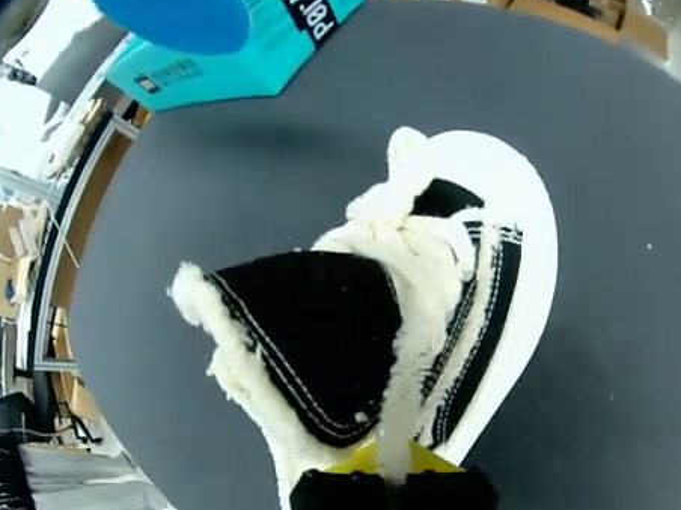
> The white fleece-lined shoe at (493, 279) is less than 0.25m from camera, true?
Yes.
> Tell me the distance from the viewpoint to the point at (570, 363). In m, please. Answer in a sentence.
The range from the camera to the point at (570, 363) is 0.150m.
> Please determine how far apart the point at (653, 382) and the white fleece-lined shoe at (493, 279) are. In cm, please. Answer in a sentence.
The point at (653, 382) and the white fleece-lined shoe at (493, 279) are 14.1cm apart.
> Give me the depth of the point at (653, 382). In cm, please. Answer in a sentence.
The estimated depth of the point at (653, 382) from the camera is 11.8cm.
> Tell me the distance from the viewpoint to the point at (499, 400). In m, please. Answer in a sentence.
In camera coordinates, the point at (499, 400) has a depth of 0.160m.
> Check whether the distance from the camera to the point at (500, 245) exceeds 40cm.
No.
